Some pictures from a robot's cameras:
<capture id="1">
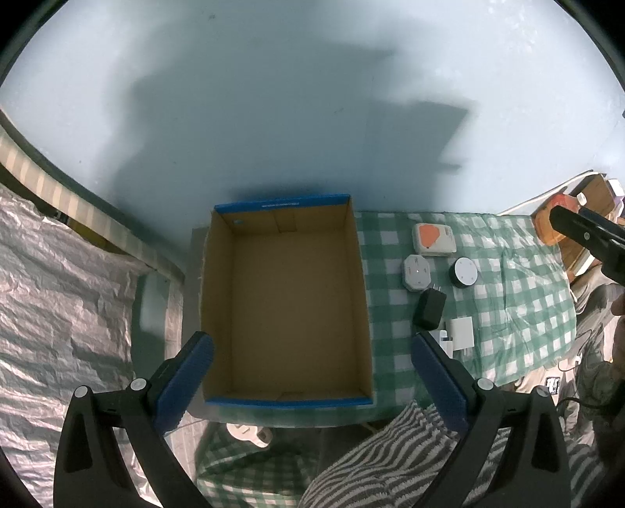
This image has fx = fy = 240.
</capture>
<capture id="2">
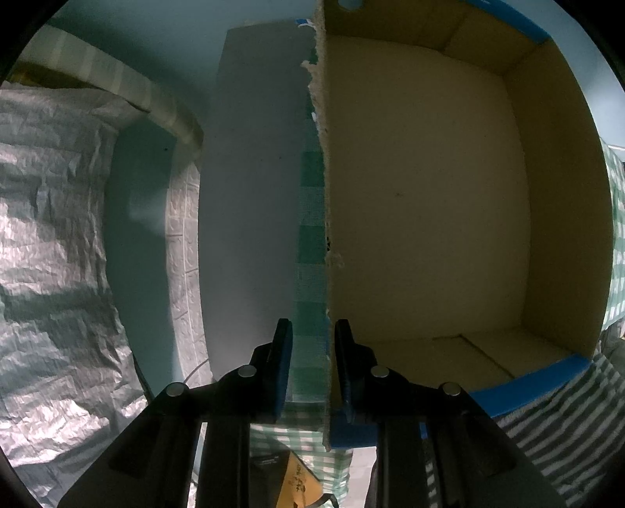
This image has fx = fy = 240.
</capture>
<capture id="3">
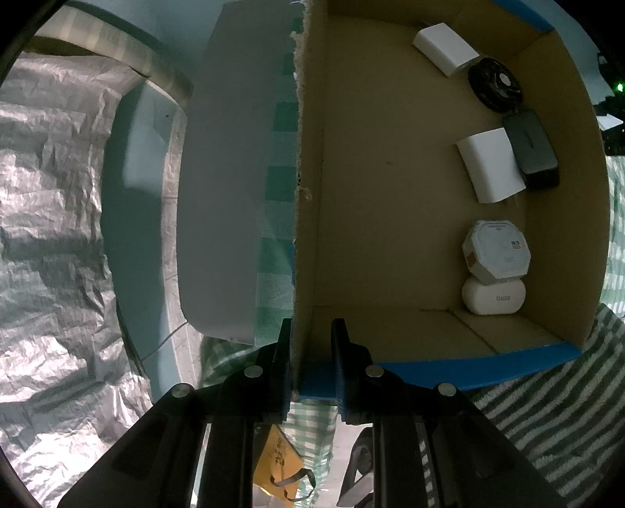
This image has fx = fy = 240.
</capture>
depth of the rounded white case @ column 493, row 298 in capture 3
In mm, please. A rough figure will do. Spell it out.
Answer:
one hundred sixty-one millimetres
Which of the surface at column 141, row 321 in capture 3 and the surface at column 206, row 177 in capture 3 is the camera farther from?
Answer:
the surface at column 141, row 321 in capture 3
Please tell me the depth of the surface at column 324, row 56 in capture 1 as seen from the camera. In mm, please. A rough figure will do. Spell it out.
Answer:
one hundred eighty-two millimetres
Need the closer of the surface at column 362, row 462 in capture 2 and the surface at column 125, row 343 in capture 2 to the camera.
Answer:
the surface at column 125, row 343 in capture 2
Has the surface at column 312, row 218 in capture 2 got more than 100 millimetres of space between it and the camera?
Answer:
yes
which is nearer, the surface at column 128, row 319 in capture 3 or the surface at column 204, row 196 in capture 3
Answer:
the surface at column 204, row 196 in capture 3
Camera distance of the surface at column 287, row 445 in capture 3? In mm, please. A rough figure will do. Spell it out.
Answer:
six hundred thirty-seven millimetres
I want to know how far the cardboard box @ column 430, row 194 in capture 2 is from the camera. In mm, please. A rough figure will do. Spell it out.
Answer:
one hundred sixty-nine millimetres
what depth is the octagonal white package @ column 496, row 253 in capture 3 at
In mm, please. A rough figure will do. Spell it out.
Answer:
one hundred forty-eight millimetres
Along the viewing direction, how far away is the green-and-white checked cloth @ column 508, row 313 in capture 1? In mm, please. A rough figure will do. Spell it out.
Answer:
three hundred eighty-seven millimetres
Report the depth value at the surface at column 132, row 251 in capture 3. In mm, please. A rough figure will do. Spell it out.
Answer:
three hundred eighty-seven millimetres
